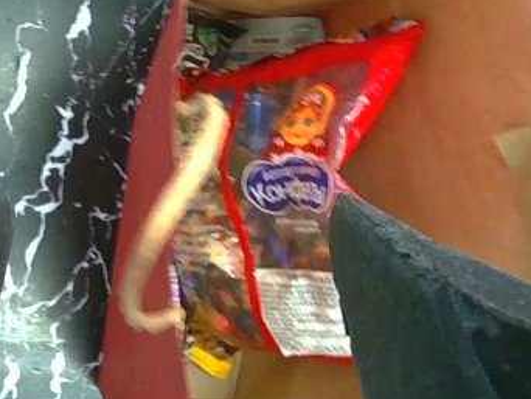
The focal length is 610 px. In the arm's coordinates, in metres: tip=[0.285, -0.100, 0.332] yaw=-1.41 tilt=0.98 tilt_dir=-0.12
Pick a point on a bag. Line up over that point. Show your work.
Bag: at (468, 72)
Where the gripper would land: (8, 168)
Gap right in the image ≈ 0.196 m
Gap up in the image ≈ 0.052 m
Image right, in the arm's axes = (cos(yaw), sin(yaw)) = (cos(-1.41), sin(-1.41)) = (0.160, -0.987)
Image up, in the arm's axes = (-sin(yaw), cos(yaw)) = (0.987, 0.160)
Move = gap right * image right + gap up * image up = 0.196 * (0.160, -0.987) + 0.052 * (0.987, 0.160) = (0.083, -0.185) m
Target = tip + move = (0.285, -0.100) + (0.083, -0.185) = (0.368, -0.285) m
Distance to move = sqrt(0.083^2 + (-0.185)^2) = 0.203 m
Lined up before the move (within 0.02 m)? 0.203 >= 0.02, so no
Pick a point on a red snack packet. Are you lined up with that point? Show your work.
Red snack packet: at (303, 197)
Where the gripper would land: (8, 168)
Gap right in the image ≈ 0.139 m
Gap up in the image ≈ -0.012 m
Image right, in the arm's axes = (cos(yaw), sin(yaw)) = (cos(-1.41), sin(-1.41)) = (0.160, -0.987)
Image up, in the arm's axes = (-sin(yaw), cos(yaw)) = (0.987, 0.160)
Move = gap right * image right + gap up * image up = 0.139 * (0.160, -0.987) + (-0.012) * (0.987, 0.160) = (0.010, -0.139) m
Target = tip + move = (0.285, -0.100) + (0.010, -0.139) = (0.295, -0.239) m
Distance to move = sqrt(0.010^2 + (-0.139)^2) = 0.139 m
Lined up (within 0.02 m)? 0.139 >= 0.02, so no
